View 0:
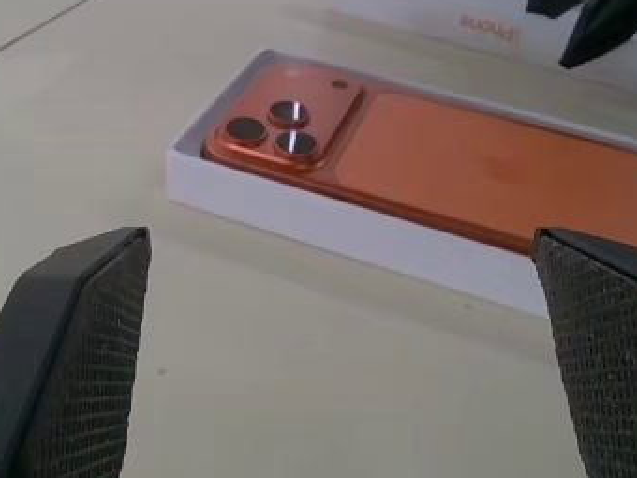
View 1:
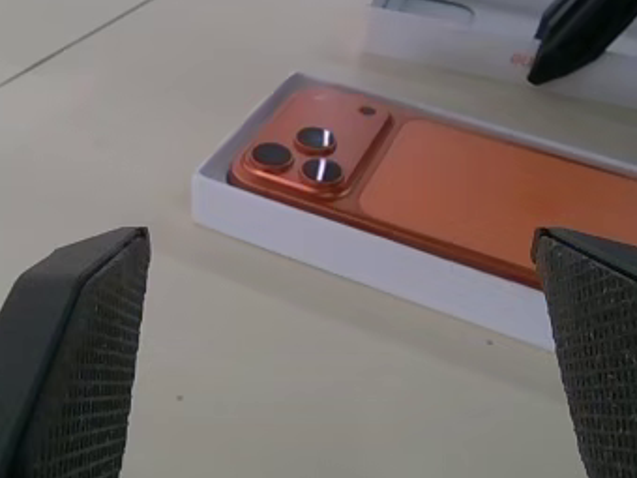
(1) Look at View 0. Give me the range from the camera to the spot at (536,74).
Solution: I'd say 368 millimetres.
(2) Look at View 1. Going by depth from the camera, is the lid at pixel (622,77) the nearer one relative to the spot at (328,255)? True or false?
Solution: false
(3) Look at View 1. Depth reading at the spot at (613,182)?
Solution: Close to 279 millimetres.
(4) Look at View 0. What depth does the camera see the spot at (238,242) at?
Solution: Depth: 252 millimetres.
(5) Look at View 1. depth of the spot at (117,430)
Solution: I'd estimate 85 millimetres.
